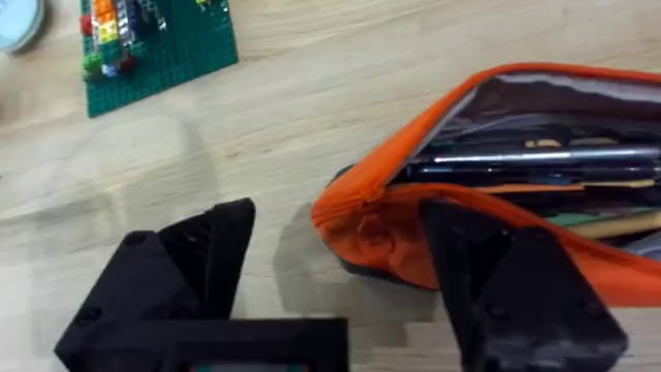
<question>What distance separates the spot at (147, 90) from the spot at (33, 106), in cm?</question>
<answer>approx. 14.1 cm</answer>
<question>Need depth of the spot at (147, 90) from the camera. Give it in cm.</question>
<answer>approx. 35.2 cm</answer>
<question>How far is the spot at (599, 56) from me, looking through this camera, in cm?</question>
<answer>approx. 26.0 cm</answer>
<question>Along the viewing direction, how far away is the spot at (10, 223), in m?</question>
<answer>approx. 0.366 m</answer>
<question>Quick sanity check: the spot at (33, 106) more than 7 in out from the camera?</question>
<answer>yes</answer>
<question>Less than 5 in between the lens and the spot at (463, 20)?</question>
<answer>no</answer>
